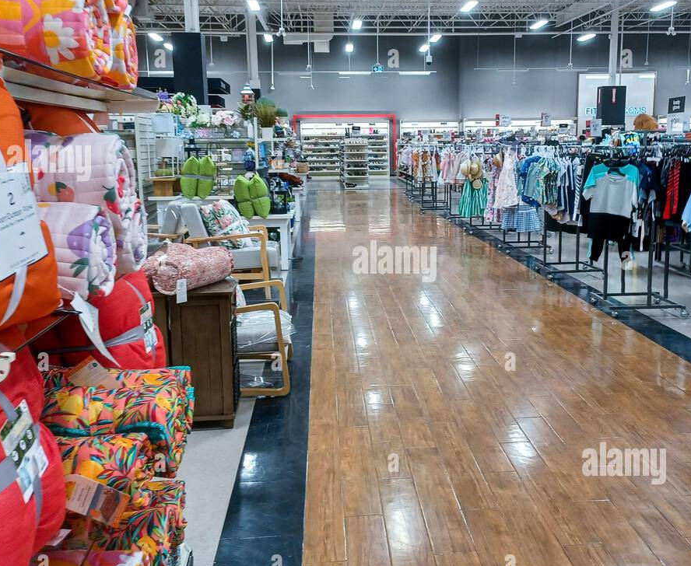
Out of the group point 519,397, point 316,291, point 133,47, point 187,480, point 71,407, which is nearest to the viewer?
point 71,407

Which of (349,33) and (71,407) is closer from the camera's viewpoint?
(71,407)

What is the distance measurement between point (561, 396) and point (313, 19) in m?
22.0

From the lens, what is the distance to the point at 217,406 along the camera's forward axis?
4047 millimetres

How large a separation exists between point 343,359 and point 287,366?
1.98 feet

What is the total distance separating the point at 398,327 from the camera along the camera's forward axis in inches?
246

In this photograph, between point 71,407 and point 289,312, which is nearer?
point 71,407

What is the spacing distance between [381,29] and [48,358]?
80.1ft

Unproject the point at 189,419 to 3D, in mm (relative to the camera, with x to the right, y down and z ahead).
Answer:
(-381, 336, 1751)

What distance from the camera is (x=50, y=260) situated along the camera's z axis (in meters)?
1.14

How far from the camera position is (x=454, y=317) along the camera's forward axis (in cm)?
650

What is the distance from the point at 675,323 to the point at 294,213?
4663 mm

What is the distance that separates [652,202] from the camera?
6075mm

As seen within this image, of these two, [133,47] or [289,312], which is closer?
[133,47]

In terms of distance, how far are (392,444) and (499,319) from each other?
2.84 meters

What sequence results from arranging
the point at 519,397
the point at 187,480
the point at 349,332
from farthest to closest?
1. the point at 349,332
2. the point at 519,397
3. the point at 187,480

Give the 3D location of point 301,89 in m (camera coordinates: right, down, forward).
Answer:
(-1.56, -7.00, 25.80)

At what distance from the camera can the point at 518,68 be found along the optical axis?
24.9 meters

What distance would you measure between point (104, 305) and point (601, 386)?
3.69 m

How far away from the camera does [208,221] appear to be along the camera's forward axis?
5.50 metres

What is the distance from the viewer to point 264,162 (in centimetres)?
880

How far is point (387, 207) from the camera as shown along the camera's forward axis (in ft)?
54.0

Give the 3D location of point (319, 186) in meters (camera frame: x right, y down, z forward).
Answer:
(-0.88, -3.35, 24.73)
